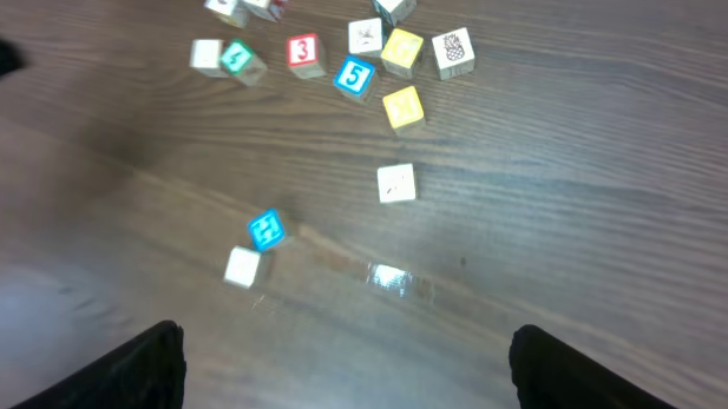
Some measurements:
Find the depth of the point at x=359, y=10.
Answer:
38.2cm
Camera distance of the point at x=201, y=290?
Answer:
40.0cm
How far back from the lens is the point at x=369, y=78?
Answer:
34.2cm
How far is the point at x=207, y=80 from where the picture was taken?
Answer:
41.9cm
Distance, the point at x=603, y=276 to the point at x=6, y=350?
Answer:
66.0cm
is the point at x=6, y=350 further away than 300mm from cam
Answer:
yes
